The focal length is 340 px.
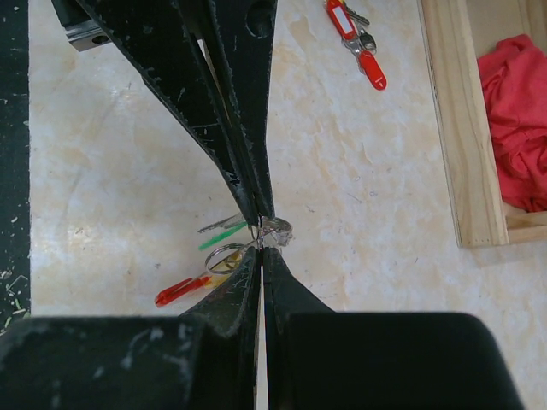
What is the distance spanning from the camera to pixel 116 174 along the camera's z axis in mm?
263

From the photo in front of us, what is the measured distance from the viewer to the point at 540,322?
1.460 feet

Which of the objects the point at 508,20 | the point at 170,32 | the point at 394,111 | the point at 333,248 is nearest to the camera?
the point at 170,32

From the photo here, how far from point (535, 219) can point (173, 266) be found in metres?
0.427

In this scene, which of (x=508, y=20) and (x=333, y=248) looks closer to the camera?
(x=333, y=248)

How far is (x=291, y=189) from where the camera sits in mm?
323

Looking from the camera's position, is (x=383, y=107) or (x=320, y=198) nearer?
(x=320, y=198)

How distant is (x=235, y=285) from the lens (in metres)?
0.097

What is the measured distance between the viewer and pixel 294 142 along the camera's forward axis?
0.332m

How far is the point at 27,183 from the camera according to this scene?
24.6 cm

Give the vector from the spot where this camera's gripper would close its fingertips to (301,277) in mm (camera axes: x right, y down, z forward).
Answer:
(30, 45, 166)

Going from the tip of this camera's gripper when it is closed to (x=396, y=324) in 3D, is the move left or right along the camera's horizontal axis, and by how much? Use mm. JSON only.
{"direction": "right", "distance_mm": 16}

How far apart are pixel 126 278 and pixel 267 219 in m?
0.168

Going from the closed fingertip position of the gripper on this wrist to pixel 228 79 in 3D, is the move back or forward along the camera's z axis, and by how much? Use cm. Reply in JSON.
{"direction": "back", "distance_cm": 5.7}

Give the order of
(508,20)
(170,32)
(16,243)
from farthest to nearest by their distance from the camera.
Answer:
1. (508,20)
2. (16,243)
3. (170,32)

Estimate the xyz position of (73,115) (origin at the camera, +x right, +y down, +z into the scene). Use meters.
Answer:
(-0.155, -0.071, 0.257)

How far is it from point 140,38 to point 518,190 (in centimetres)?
48.4

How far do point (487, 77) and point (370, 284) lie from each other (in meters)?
0.288

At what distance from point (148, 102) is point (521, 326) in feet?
1.685

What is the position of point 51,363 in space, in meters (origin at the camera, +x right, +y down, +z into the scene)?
(-0.021, 0.014, 0.031)

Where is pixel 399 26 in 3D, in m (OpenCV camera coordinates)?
(0.158, -0.227, 0.416)

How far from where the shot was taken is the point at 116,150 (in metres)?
0.266

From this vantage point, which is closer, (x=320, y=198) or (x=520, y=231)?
(x=320, y=198)

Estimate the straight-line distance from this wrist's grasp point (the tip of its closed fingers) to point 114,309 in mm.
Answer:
163

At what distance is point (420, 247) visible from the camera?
378 mm

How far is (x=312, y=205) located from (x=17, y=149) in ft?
0.813

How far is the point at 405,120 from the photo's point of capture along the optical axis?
39.7cm
